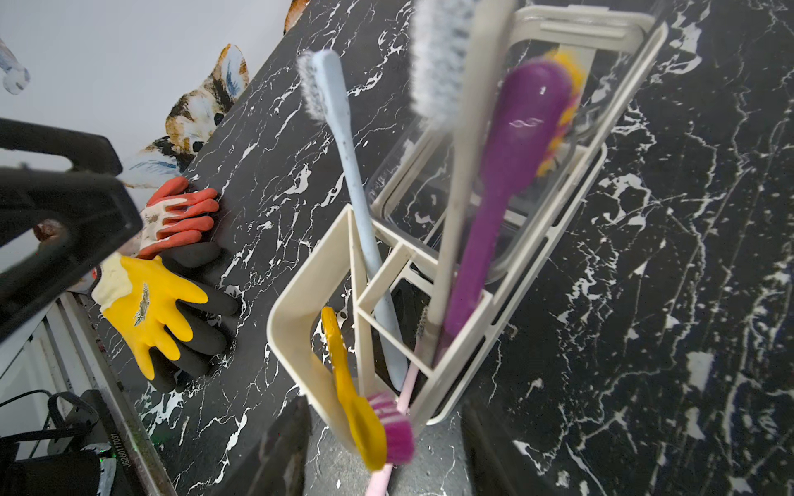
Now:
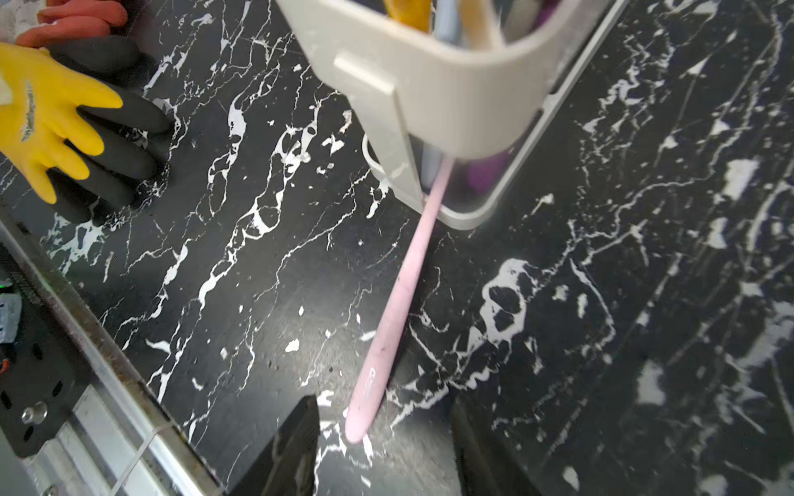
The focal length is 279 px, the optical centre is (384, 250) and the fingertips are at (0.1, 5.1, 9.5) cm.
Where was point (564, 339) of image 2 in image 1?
out of view
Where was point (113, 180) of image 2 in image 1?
[195, 358]
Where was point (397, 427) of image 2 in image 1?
out of view
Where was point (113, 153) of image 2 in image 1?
[198, 337]
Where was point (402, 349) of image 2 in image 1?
out of view
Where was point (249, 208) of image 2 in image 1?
[296, 382]
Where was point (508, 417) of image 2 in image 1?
out of view
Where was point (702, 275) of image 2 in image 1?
[690, 467]
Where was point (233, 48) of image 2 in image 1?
[285, 247]
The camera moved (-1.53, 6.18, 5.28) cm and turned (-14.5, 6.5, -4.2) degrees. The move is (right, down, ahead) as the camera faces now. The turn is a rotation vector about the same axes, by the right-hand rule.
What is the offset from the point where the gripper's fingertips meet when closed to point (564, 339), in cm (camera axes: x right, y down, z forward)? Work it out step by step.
In image 1: out of view, so can't triangulate
Estimated depth ≈ 13.6 cm
Right of the camera ≈ 8.8 cm
Down from the camera ≈ 4.0 cm
From the fingertips = (right, down, depth) - fingertips = (8.8, 4.0, 13.6) - (0.1, 5.1, 9.5) = (8.7, -1.1, 4.1) cm
Is that point where the fingertips would close? no
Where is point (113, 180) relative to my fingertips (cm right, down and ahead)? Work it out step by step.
In image 1: (195, 358)
Lens distortion: small, but non-square pixels can throw off triangulation
Estimated depth ≈ 20.4 cm
Right of the camera ≈ -19.9 cm
Down from the camera ≈ -4.8 cm
From the fingertips = (right, down, depth) - fingertips = (-19.9, -4.8, 20.4) - (0.1, 5.1, 9.5) = (-20.0, -9.9, 10.9) cm
Is that point where the fingertips would close? no
